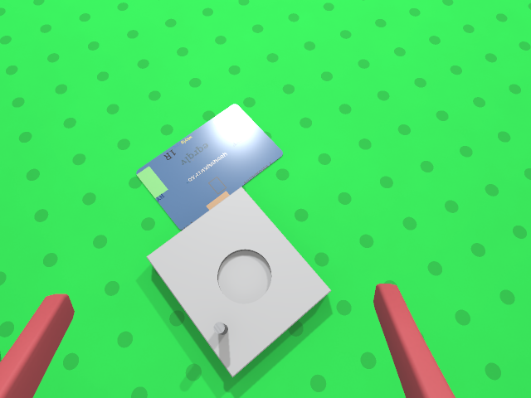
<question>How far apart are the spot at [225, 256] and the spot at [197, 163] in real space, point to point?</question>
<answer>3 in.</answer>
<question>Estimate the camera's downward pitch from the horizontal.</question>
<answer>69°.</answer>
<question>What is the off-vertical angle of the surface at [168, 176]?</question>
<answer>90°.</answer>
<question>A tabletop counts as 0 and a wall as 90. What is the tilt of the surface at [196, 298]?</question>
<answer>0°.</answer>
